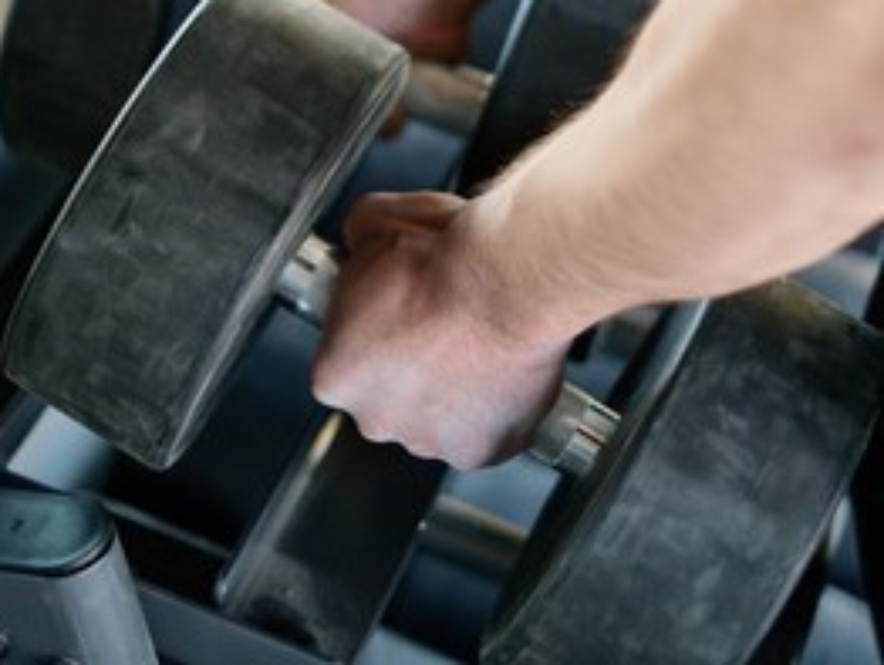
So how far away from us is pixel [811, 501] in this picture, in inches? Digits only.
37.5
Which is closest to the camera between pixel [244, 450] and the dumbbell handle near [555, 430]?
dumbbell handle near [555, 430]
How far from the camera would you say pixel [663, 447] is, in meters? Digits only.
0.956
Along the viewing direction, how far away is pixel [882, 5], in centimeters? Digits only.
76.3
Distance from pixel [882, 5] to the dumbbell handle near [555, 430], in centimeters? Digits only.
27.8
